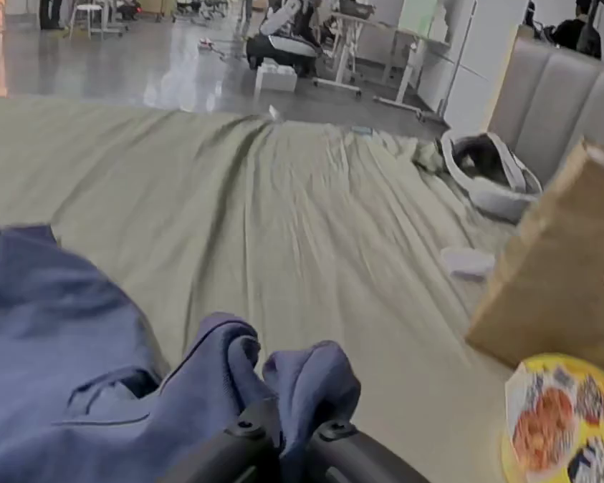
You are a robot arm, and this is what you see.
Compare the depth of the point at (546, 382) and the point at (451, 43). Which is farther?
The point at (451, 43) lies farther out.
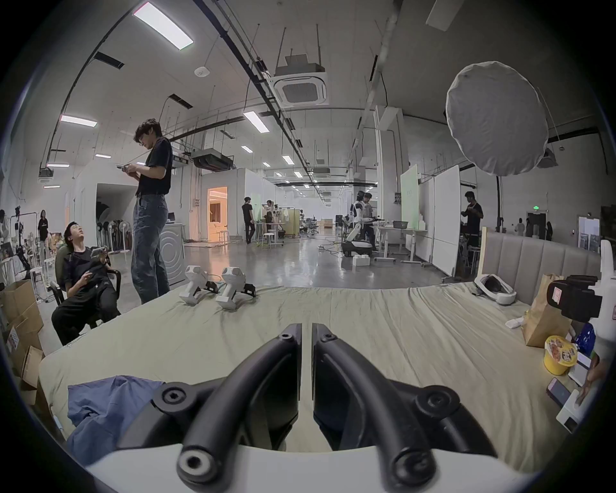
Compare the depth of the point at (171, 318) and the point at (409, 234). Which is farther?
The point at (409, 234) lies farther out.
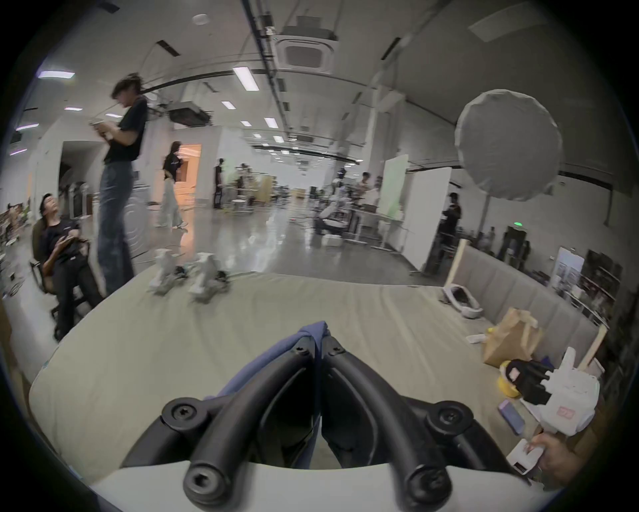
Compare the depth of the point at (198, 319) and the point at (357, 122). Which is farther?
The point at (357, 122) lies farther out.
